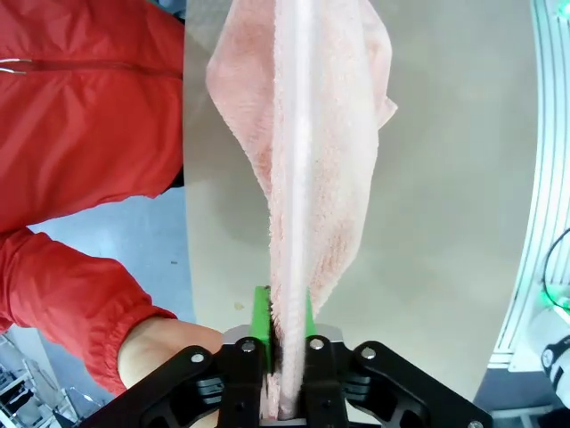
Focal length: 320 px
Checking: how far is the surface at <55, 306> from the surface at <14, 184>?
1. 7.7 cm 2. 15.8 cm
2
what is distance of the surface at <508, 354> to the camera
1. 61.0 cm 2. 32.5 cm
1
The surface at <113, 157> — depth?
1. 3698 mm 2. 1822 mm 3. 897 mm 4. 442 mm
4
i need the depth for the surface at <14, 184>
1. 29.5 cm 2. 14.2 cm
1
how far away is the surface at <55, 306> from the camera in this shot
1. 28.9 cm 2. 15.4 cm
1
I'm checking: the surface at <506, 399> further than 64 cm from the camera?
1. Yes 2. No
1
